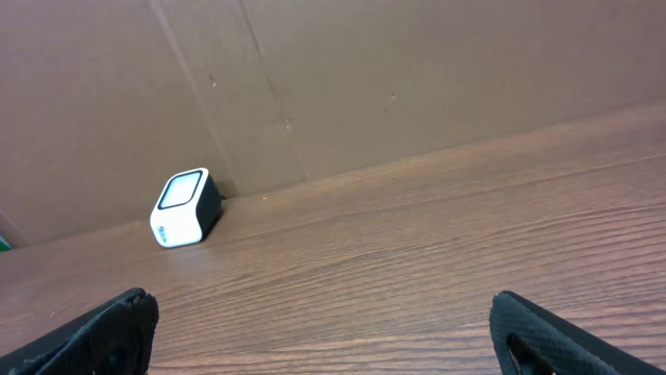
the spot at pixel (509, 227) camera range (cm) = 37.5
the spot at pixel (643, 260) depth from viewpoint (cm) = 28.8
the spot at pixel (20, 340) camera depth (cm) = 46.5
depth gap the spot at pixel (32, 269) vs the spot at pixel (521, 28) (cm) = 17.6
